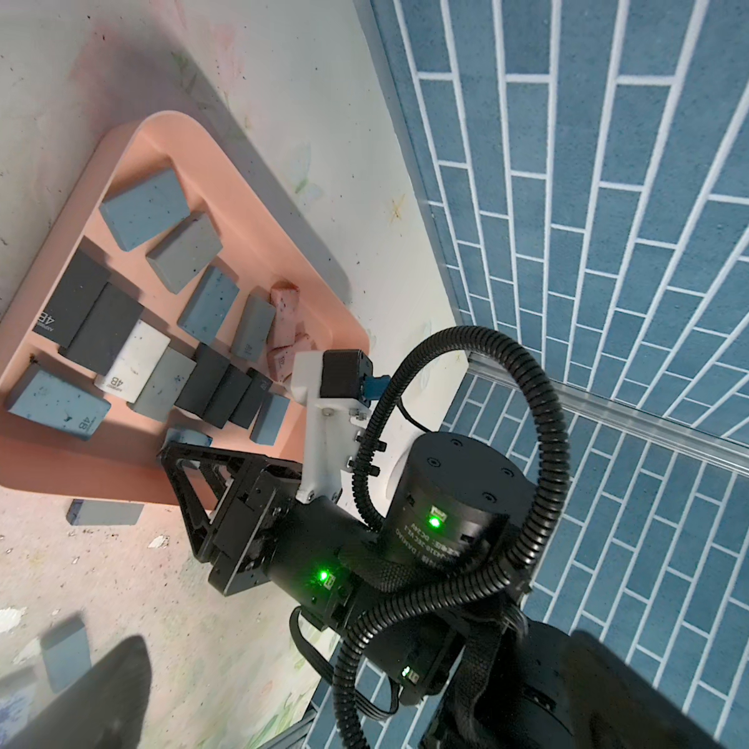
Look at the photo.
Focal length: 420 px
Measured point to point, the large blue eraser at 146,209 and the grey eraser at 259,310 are 4.1 in apart.
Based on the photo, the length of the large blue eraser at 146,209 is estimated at 1.8 in.
